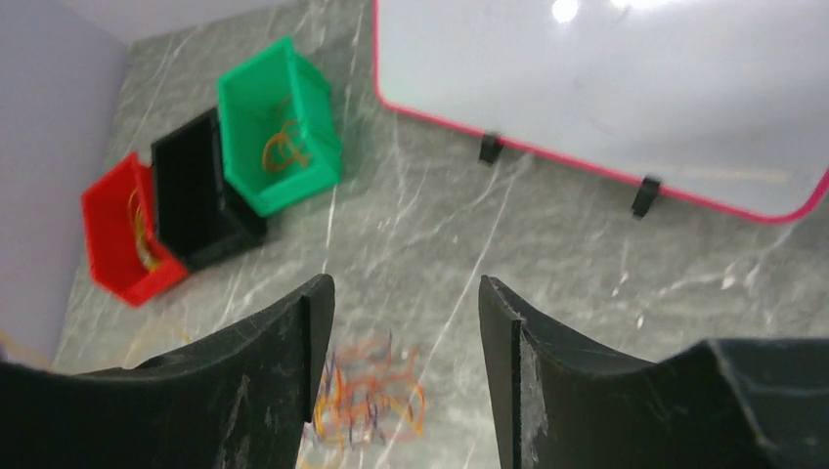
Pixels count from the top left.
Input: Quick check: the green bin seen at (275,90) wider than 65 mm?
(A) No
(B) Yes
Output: (B)
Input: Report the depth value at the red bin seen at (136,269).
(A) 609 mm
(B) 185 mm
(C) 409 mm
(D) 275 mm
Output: (A)
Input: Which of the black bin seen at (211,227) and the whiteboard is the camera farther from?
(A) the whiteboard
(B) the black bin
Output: (B)
